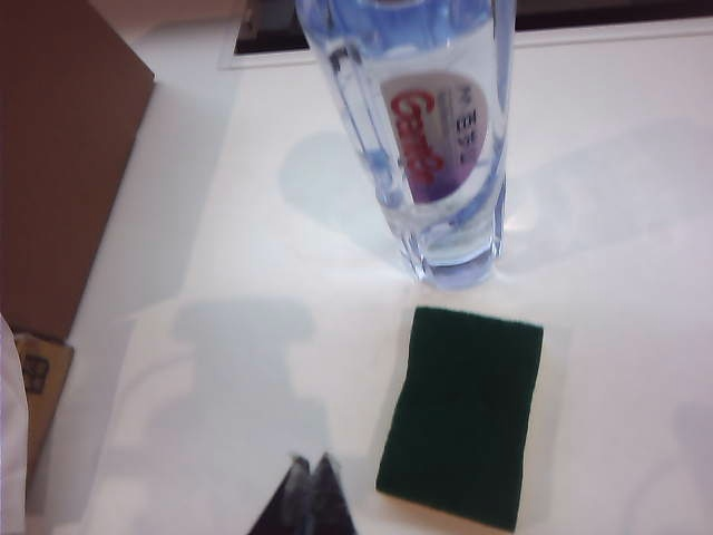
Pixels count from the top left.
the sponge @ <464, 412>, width 2.6 inches.
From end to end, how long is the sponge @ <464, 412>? 3.9 inches.
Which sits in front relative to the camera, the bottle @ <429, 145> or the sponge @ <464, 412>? The bottle.
